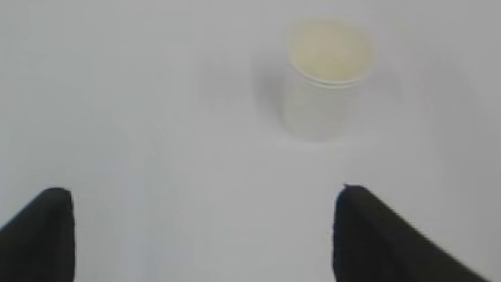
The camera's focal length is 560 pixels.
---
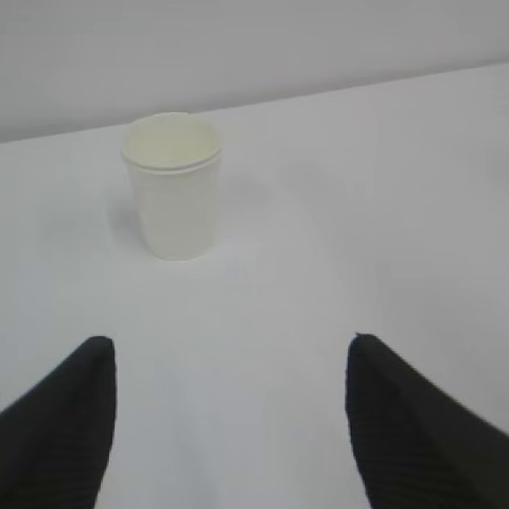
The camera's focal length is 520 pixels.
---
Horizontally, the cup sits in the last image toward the left.
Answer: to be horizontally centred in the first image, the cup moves left.
